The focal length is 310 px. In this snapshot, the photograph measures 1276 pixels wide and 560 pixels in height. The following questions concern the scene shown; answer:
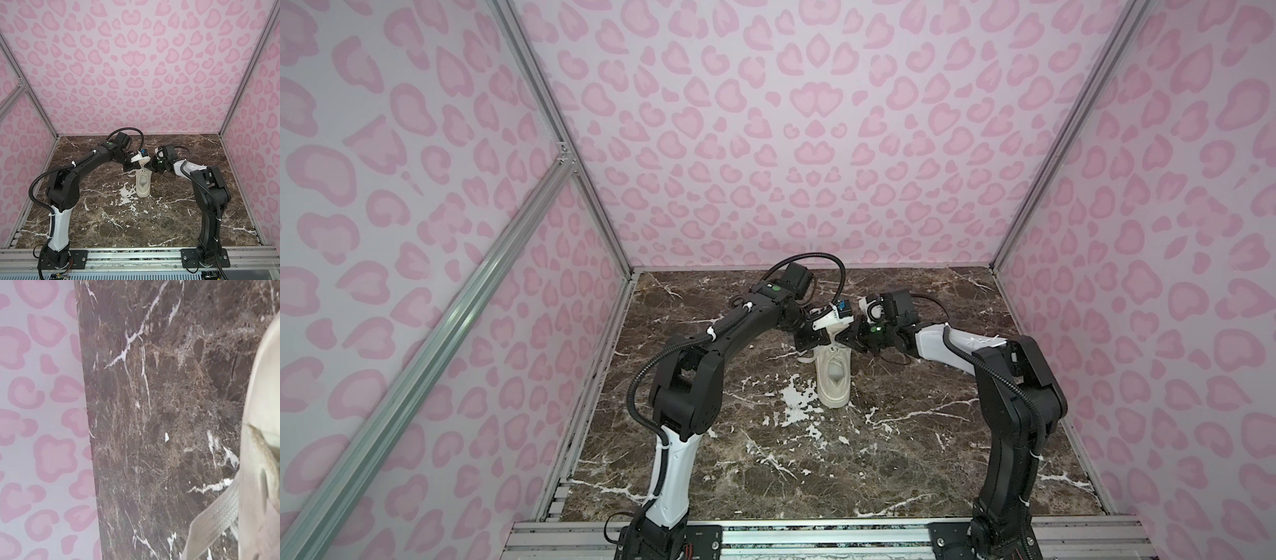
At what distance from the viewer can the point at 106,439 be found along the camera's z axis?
55.1 cm

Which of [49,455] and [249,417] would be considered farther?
[49,455]

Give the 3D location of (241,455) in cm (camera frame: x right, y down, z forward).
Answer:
(4.3, 1.4, 12.9)

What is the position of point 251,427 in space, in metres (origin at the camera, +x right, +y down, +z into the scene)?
(0.042, 0.003, 0.115)

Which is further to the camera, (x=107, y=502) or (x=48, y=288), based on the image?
(x=48, y=288)

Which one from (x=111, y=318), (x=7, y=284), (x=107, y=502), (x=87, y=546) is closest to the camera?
(x=111, y=318)

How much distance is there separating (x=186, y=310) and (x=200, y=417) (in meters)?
0.082

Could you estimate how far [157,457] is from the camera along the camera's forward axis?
0.349 meters

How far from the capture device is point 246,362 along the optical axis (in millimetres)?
188

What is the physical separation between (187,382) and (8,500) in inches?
21.89

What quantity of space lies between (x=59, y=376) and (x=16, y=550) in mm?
329

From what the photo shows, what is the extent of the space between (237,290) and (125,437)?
286mm

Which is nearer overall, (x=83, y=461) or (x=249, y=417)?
(x=249, y=417)

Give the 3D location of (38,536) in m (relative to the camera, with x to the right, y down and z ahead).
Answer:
(-0.186, 0.220, 0.738)

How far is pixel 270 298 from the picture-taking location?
16.2 centimetres

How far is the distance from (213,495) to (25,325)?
583 millimetres

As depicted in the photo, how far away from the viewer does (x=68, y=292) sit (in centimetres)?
73.4

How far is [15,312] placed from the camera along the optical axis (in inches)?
27.98

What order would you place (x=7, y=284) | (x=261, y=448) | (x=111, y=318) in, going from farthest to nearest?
(x=7, y=284)
(x=111, y=318)
(x=261, y=448)

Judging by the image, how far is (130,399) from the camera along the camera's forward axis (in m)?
0.416

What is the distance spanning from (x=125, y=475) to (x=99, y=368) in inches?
6.67

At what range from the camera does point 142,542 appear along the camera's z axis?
16.77 inches

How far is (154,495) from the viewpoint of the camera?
14.49 inches
